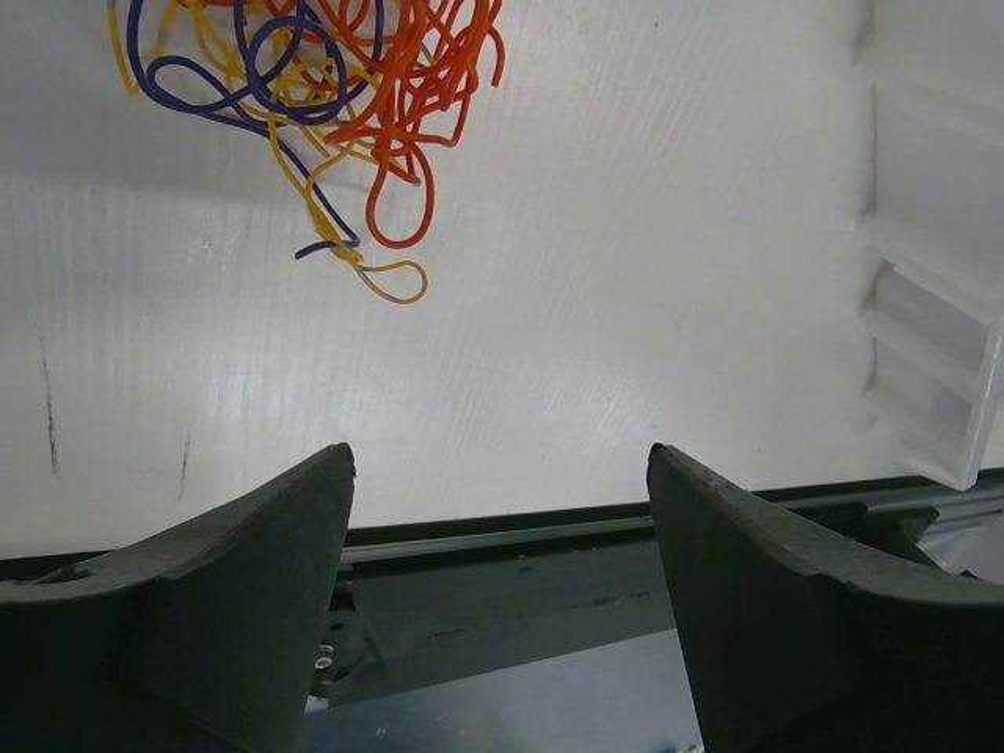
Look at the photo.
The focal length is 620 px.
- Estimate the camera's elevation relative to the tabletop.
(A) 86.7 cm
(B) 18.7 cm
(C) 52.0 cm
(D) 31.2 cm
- (B)
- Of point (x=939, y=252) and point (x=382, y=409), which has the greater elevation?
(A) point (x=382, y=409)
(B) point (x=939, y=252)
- (B)
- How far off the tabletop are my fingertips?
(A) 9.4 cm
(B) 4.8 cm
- (A)
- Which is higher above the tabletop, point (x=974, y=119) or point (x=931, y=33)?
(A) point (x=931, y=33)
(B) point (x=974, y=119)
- (B)
